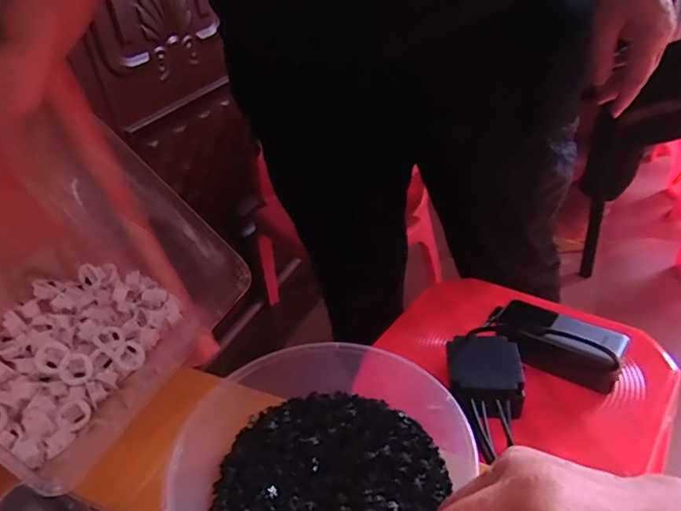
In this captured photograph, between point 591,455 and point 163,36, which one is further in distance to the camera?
point 163,36

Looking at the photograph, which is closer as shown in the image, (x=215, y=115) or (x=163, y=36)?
(x=163, y=36)

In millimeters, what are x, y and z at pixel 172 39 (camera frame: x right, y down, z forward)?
(-353, -451, 1066)

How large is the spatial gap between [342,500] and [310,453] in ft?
0.181

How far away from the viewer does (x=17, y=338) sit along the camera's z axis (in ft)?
1.769

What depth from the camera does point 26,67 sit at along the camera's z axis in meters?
0.462

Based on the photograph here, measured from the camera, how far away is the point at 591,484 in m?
0.235

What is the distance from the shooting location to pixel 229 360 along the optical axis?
4.878ft

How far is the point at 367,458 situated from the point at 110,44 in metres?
0.855

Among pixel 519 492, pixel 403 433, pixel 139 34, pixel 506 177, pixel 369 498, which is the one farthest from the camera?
pixel 139 34

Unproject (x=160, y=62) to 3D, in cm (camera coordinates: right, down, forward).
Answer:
(-36.6, -39.1, 103.2)

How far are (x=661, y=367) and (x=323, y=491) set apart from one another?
0.416 meters

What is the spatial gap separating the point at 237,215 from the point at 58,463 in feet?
3.017

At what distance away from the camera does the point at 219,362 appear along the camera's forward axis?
4.852 feet

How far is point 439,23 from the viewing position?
0.611 m

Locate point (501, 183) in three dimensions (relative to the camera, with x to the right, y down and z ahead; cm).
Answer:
(20.7, -9.3, 68.1)

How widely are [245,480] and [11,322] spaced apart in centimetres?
31.0

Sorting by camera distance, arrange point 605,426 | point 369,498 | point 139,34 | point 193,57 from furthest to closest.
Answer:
point 193,57 → point 139,34 → point 605,426 → point 369,498

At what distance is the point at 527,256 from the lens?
76.1cm

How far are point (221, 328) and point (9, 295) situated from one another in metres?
0.853

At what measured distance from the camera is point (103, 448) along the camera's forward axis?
1.704 ft

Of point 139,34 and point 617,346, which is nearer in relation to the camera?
point 617,346

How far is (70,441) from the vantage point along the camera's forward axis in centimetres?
51.2
